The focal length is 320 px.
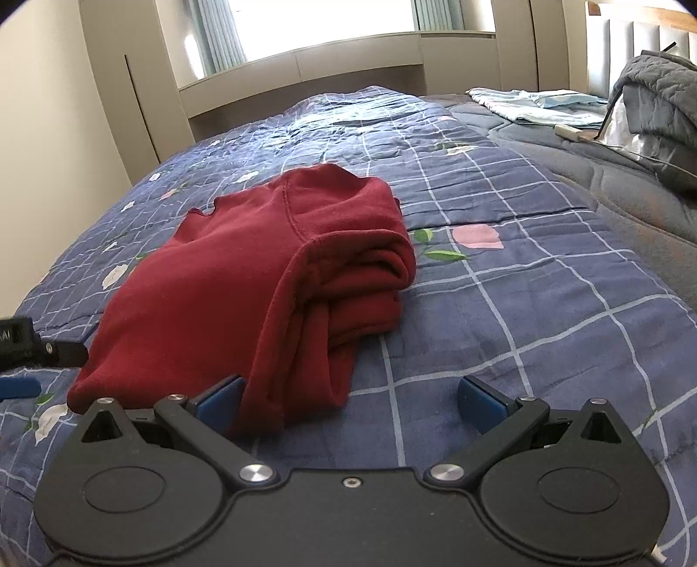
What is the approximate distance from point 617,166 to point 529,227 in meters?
0.414

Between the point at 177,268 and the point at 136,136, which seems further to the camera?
the point at 136,136

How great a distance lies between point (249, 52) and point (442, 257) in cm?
231.6

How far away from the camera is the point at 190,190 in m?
0.575

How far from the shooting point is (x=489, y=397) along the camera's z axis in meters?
0.103

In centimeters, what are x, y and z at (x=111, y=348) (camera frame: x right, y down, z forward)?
(-14.9, 3.0, 15.8)

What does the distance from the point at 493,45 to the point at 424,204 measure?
1.869 m

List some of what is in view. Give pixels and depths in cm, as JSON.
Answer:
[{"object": "red garment", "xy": [270, 271], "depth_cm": 18.3}, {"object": "quilt", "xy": [523, 305], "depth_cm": 17.3}]

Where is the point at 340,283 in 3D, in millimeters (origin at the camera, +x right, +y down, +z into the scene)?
(-7, -8, 177)

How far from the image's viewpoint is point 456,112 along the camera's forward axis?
32.18 inches

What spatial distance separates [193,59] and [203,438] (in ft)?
7.899

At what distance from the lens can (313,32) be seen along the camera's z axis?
1.626m

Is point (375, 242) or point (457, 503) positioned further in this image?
point (375, 242)

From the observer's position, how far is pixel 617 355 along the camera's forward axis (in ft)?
0.416

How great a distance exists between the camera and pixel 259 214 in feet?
0.842

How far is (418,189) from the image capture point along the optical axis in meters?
0.334

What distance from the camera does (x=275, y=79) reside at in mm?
1449

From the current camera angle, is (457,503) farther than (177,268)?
No
